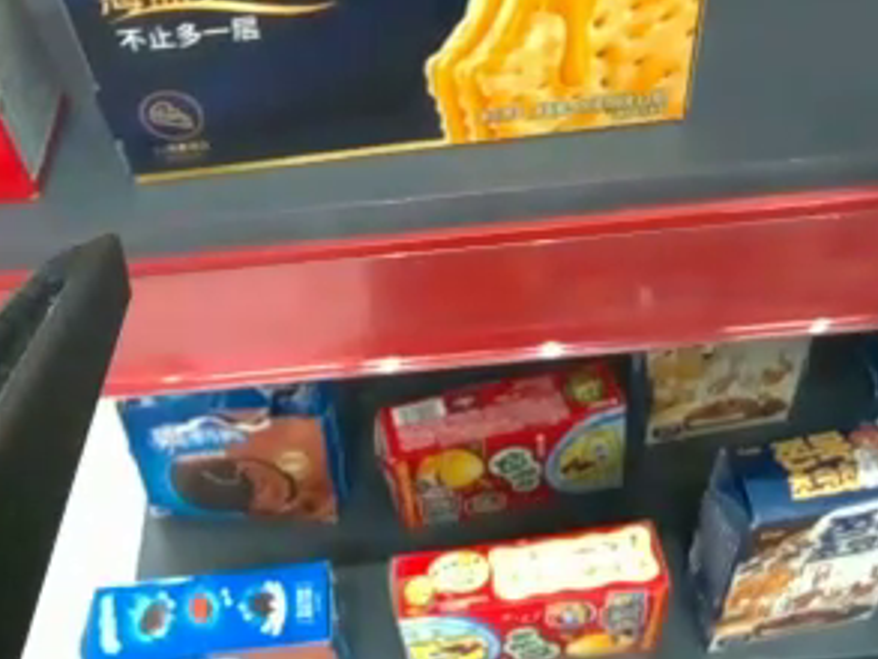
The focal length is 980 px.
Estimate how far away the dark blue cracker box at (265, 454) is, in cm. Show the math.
Actual size ~ 12.4 cm
Edge pixels: (136, 461), (342, 451)
Apparent size = sqrt((342 - 136)**2 + (461 - 451)**2) = 206 px
Distance from the camera = focal length * actual size / apparent size = 980 * 12.4 / 206 = 59.0 cm
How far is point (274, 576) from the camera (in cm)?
50.6
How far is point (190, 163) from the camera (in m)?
0.267
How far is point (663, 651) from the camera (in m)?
0.541
